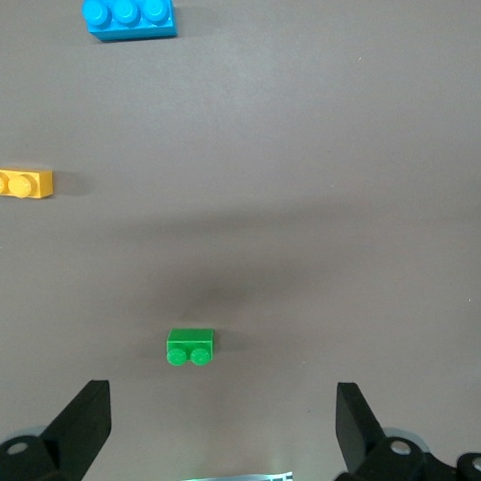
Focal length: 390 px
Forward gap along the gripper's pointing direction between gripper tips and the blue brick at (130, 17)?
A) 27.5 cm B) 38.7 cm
A) 27.5 cm
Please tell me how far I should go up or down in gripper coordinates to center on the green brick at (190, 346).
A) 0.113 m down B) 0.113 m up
A) 0.113 m down
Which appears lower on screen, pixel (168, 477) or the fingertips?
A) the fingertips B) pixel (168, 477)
B) pixel (168, 477)
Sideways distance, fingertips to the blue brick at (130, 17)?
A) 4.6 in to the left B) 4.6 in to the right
A) 4.6 in to the left
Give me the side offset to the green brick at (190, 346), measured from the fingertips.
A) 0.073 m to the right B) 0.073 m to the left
B) 0.073 m to the left
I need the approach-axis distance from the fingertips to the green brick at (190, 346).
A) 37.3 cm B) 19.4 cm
A) 37.3 cm
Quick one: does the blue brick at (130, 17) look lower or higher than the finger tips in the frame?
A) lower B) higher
B) higher
